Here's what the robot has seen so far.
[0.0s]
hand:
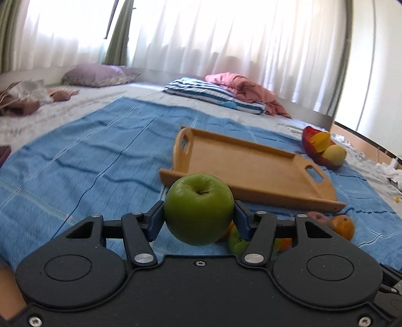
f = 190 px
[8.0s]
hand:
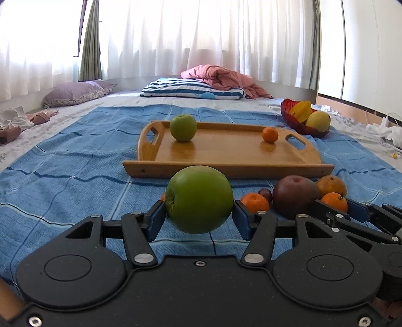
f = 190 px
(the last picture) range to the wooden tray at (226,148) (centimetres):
38.6
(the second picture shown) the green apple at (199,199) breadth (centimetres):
5.2
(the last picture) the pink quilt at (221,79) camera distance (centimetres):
117.8
